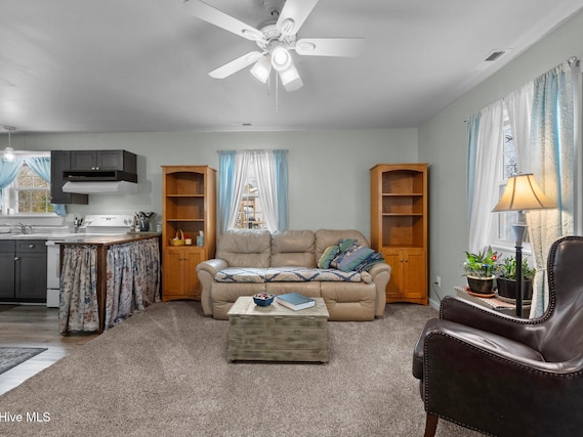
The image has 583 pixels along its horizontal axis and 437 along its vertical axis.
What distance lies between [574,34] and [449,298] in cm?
191

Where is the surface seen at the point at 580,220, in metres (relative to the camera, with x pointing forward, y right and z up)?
(1.94, 1.82, -0.01)

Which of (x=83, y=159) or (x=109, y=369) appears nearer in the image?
(x=109, y=369)

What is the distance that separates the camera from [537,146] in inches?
85.1

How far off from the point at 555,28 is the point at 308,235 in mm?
3139

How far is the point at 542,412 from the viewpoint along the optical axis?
1273 millimetres

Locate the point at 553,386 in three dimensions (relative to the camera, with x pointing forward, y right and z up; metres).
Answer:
(1.26, 1.08, -0.69)

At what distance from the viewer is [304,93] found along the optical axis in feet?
10.7

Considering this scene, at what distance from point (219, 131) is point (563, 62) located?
3.93 metres

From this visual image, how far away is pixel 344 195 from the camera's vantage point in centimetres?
466

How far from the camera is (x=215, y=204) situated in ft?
15.3

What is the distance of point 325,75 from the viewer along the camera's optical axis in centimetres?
283

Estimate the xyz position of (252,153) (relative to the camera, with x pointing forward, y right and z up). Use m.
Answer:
(4.60, -0.60, 1.01)

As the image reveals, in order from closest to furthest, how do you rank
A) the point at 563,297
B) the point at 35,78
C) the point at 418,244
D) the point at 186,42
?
the point at 563,297 < the point at 186,42 < the point at 35,78 < the point at 418,244

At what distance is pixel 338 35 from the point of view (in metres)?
2.22

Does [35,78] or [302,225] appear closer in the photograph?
[35,78]

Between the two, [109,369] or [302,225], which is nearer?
[109,369]

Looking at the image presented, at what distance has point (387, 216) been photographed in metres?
4.50

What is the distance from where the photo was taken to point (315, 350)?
242 cm

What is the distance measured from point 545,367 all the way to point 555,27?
2251 millimetres

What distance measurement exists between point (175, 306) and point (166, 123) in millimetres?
2551

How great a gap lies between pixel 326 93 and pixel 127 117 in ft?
8.67

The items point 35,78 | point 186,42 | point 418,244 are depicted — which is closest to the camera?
point 186,42
